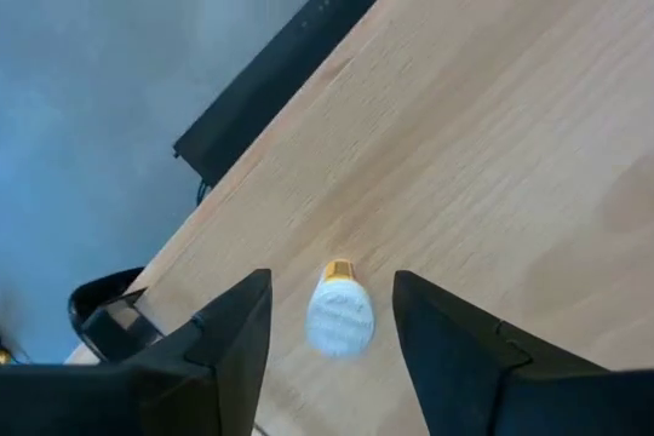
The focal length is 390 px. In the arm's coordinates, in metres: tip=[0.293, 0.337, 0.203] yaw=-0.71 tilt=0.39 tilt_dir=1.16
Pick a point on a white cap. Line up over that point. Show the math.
White cap: at (337, 316)
Spot straight below the gripper: (340, 289)
Error right in the image: about 0.000 m
Error up in the image: about -0.006 m
Image right, in the arm's axes = (cos(yaw), sin(yaw)) = (cos(-0.71), sin(-0.71)) = (0.758, -0.652)
Image up, in the arm's axes = (-sin(yaw), cos(yaw)) = (0.652, 0.758)
Move = error right * image right + error up * image up = 0.000 * (0.758, -0.652) + (-0.006) * (0.652, 0.758) = (-0.004, -0.005) m
Target = tip + move = (0.293, 0.337) + (-0.004, -0.005) = (0.289, 0.332) m
Length of the move = sqrt((-0.004)^2 + (-0.005)^2) = 0.006 m
Lined up already (within 0.02 m)? 0.006 < 0.02, so yes
